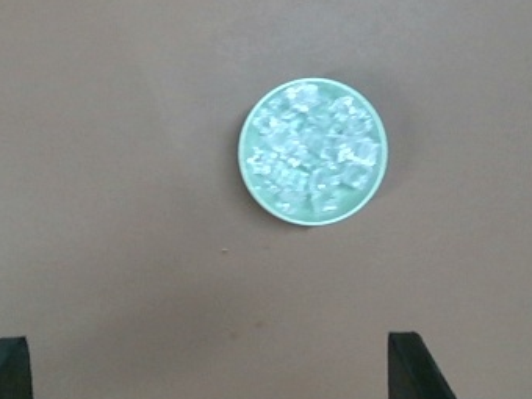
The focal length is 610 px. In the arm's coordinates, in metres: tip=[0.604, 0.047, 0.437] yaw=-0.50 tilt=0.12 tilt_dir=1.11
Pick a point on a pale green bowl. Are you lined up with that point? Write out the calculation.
Pale green bowl: at (352, 199)
Spot straight below the gripper: (238, 188)
Error right in the image ~ 0.106 m
Error up in the image ~ -0.008 m
Image right, in the arm's axes = (cos(yaw), sin(yaw)) = (cos(-0.50), sin(-0.50)) = (0.878, -0.479)
Image up, in the arm's axes = (-sin(yaw), cos(yaw)) = (0.479, 0.878)
Move = error right * image right + error up * image up = 0.106 * (0.878, -0.479) + (-0.008) * (0.479, 0.878) = (0.089, -0.058) m
Target = tip + move = (0.604, 0.047) + (0.089, -0.058) = (0.693, -0.011) m
Distance to move = sqrt(0.089**2 + (-0.058)**2) = 0.106 m
Lined up (within 0.02 m)? 0.106 >= 0.02, so no
